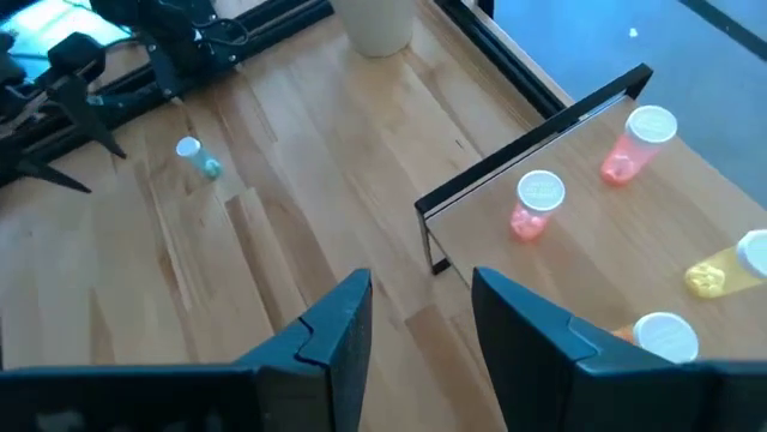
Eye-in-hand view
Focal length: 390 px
**Question:** With the white-capped yellow bottle @ (731,271) as the fixed target, is the pink bottle @ (651,124) moved down or up in the image?
**Answer:** down

**Question:** For the gripper to distance itself from the pink bottle @ (651,124), does it need to move left or right?
**Answer:** left

**Question:** In the camera image, which side of the white cap @ (664,334) is the hand on: right or left?
**Answer:** left

**Question:** are the fingers sitting to the left of the white-capped yellow bottle @ (731,271)?
**Answer:** Yes

**Question:** Does forward motion of 4.4cm put the gripper's fingertips on the far side of the point level with the white cap @ (664,334)?
**Answer:** No

**Question:** up or down in the image to move the gripper toward the white cap @ (664,334)?
**Answer:** down

